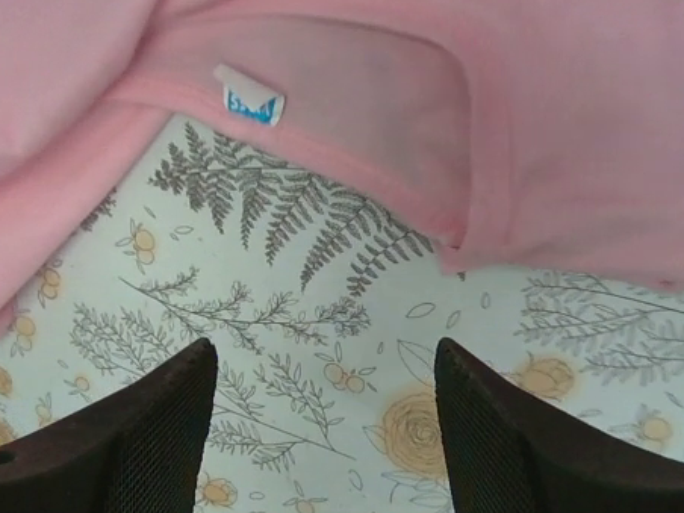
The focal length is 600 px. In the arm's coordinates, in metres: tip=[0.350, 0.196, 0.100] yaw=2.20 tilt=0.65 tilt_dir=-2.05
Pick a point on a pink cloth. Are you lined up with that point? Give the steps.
Pink cloth: at (525, 76)
Spot straight below the gripper: (404, 255)
Gap right in the picture ≈ 0.040 m
Gap up in the picture ≈ 0.067 m
Picture right, in the arm's axes = (cos(yaw), sin(yaw)) = (cos(2.20), sin(2.20)) = (-0.589, 0.808)
Picture up, in the arm's axes = (-sin(yaw), cos(yaw)) = (-0.808, -0.589)
Move = gap right × picture right + gap up × picture up = 0.040 × (-0.589, 0.808) + 0.067 × (-0.808, -0.589) = (-0.078, -0.007) m
Target = tip + move = (0.350, 0.196) + (-0.078, -0.007) = (0.272, 0.189) m
Distance to move = √((-0.078)² + (-0.007)²) = 0.078 m
Lined up (within 0.02 m)? 0.078 ≥ 0.02, so no
